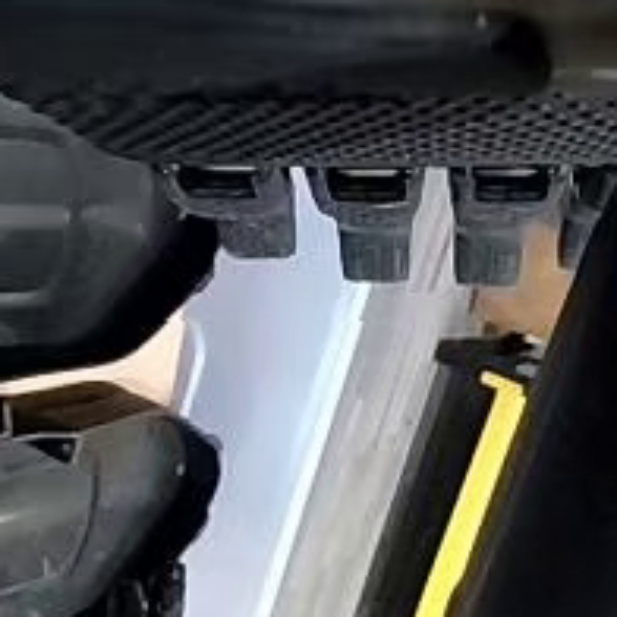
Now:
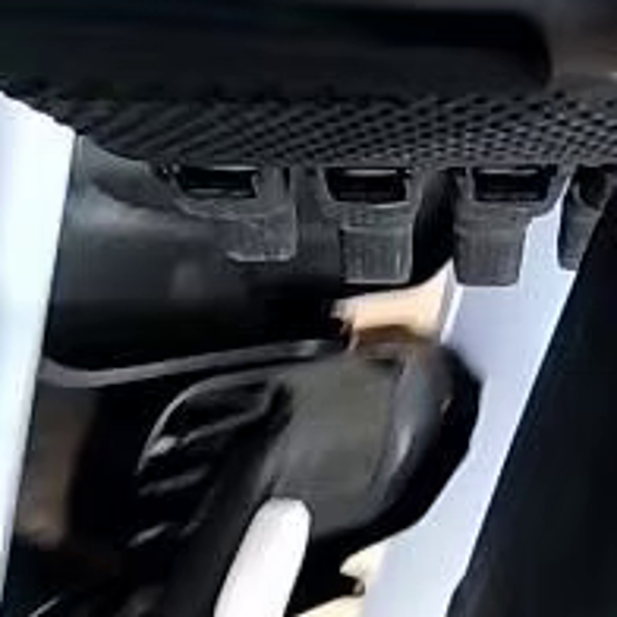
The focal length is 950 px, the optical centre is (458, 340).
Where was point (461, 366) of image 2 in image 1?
[193, 432]
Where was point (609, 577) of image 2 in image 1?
on the gripper
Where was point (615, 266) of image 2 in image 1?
on the gripper
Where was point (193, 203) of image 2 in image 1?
on the gripper
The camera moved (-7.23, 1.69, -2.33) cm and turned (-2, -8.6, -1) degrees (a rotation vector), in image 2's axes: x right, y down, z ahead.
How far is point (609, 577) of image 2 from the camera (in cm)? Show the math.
Match in image 1: it moves with the camera, so can't triangulate
Depth by eye ≈ 6.7 cm
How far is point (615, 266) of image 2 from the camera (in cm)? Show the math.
Match in image 1: it moves with the camera, so can't triangulate
Depth by eye ≈ 6.4 cm
